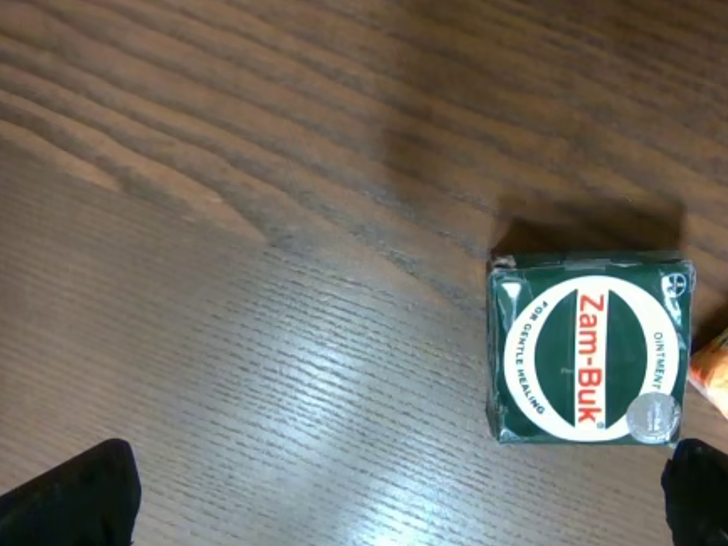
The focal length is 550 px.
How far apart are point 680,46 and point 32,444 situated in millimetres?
297

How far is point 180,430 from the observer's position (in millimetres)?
230

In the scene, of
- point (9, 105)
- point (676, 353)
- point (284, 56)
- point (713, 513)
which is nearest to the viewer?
point (713, 513)

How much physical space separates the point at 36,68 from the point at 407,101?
0.463ft

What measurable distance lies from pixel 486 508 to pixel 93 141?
0.21 metres

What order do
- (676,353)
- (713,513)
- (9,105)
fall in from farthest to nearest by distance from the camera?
(9,105), (676,353), (713,513)

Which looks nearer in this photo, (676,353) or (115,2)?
(676,353)

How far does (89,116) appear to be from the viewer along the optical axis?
0.695 feet

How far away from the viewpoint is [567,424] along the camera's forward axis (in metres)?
0.17

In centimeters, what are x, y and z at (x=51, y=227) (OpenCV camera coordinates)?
(-12.3, -1.8, 22.3)

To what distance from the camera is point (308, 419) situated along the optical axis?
8.62 inches

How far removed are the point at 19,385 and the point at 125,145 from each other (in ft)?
0.38

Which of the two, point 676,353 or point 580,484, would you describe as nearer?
point 676,353

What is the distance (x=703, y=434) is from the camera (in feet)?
0.64

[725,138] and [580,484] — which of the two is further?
[580,484]

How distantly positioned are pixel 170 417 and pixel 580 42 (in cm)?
21.1

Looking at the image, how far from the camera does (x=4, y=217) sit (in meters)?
0.23

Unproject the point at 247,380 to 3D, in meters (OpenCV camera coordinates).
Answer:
(-0.046, 0.043, 0.220)

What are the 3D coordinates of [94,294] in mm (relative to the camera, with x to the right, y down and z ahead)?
(-108, 9, 225)

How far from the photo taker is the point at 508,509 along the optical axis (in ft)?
0.69

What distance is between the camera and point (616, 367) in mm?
169

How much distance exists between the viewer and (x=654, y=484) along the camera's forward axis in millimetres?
200

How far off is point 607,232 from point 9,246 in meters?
0.23
